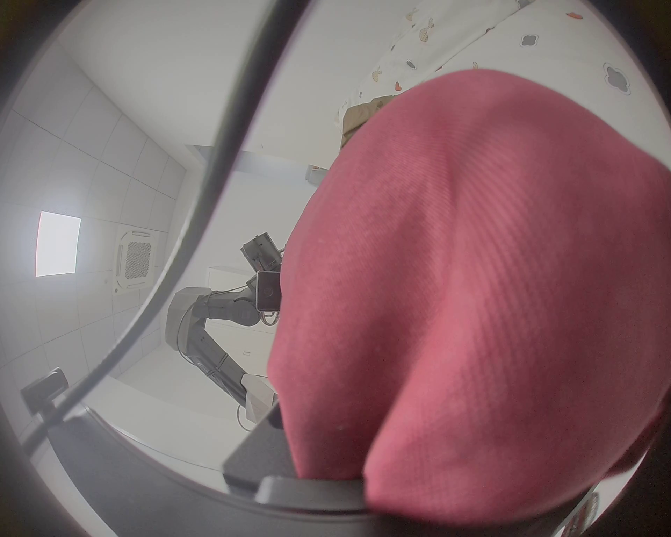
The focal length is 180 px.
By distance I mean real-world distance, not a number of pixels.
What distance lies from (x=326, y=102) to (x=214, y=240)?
8.372ft

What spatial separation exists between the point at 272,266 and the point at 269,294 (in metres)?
0.081

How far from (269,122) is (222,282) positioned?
6.803 ft

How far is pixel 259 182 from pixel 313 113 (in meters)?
1.933

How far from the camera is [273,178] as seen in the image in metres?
2.758

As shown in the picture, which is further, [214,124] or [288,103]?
[214,124]

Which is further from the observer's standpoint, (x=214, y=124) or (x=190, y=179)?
(x=190, y=179)

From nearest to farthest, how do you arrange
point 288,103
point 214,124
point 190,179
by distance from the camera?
1. point 288,103
2. point 214,124
3. point 190,179

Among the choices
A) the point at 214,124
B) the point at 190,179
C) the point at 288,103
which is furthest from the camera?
the point at 190,179

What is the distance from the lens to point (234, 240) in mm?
2656

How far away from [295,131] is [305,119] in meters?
0.233

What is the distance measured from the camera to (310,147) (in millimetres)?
1692

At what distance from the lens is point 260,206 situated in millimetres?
2745

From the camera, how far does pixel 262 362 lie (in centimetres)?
250.5

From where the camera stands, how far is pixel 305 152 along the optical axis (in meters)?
1.788

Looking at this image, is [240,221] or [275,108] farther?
[240,221]

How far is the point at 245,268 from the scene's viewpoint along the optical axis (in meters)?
2.654

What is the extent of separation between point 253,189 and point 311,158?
1.354 m

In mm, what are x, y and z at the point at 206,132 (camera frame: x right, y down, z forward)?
(-1454, -1533, 1461)

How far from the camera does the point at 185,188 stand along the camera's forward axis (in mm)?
2471

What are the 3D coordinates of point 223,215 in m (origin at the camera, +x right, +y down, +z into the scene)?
(-1.831, -0.866, 2.615)

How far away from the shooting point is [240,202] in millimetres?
2671

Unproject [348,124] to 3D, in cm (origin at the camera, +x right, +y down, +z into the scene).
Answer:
(4.7, -48.1, 50.4)
